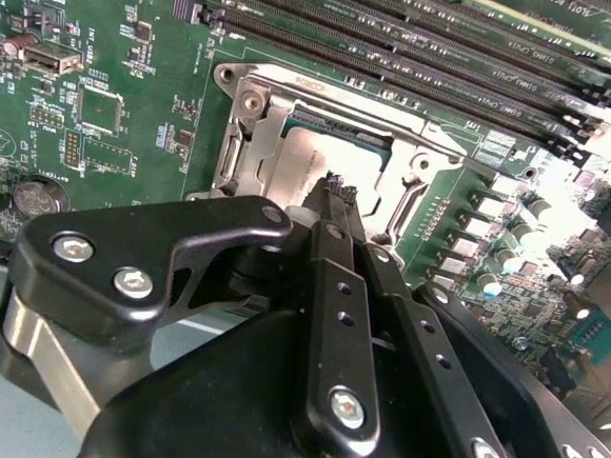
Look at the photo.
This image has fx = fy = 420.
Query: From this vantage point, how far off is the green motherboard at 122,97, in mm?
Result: About 161 mm.
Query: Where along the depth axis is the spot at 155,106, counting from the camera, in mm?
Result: About 162 mm.
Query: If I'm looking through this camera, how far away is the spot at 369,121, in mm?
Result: About 160 mm.
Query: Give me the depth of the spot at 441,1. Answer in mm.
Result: About 136 mm.
